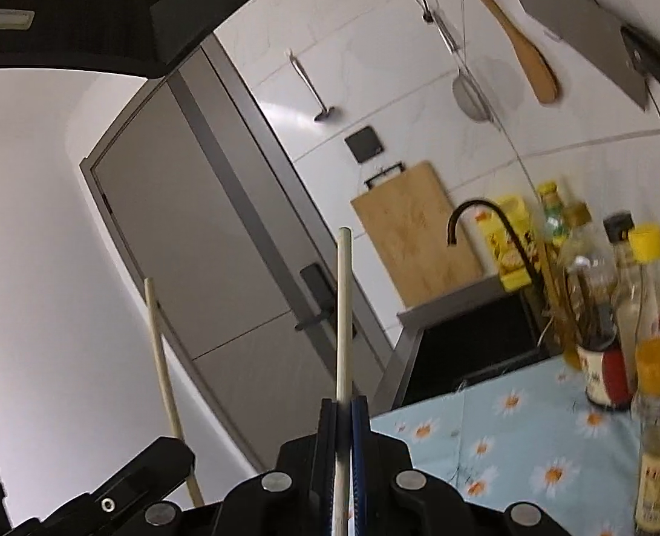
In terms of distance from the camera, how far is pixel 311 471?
0.08 meters

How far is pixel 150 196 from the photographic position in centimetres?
138.5

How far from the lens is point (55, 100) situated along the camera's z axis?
4.565ft

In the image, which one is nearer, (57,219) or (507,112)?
(507,112)

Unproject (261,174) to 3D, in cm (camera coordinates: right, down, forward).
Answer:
(-22.5, -31.3, 119.7)

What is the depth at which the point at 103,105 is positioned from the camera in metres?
1.33

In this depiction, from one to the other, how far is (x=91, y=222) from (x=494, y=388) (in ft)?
5.71

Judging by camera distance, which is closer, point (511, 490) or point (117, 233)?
point (511, 490)

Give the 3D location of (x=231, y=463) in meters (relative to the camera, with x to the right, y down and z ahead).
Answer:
(-0.476, 0.914, 1.545)

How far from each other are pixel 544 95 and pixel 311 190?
82.3 centimetres

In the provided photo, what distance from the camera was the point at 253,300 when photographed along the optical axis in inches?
52.86

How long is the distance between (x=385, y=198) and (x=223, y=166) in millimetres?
584

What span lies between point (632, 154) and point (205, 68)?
1.32 meters

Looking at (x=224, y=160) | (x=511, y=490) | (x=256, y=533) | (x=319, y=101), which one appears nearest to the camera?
(x=256, y=533)

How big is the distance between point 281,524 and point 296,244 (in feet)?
3.84

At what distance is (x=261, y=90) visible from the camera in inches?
43.65

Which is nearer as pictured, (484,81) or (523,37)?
(523,37)

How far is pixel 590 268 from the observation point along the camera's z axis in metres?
0.35

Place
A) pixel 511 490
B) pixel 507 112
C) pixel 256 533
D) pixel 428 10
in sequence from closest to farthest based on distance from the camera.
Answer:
pixel 256 533 → pixel 511 490 → pixel 507 112 → pixel 428 10

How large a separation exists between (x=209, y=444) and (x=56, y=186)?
1.43 meters

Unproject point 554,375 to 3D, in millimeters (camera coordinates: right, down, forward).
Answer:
(356, 160, 492)

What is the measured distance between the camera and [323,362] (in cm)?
131.0

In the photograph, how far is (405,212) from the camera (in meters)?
1.04
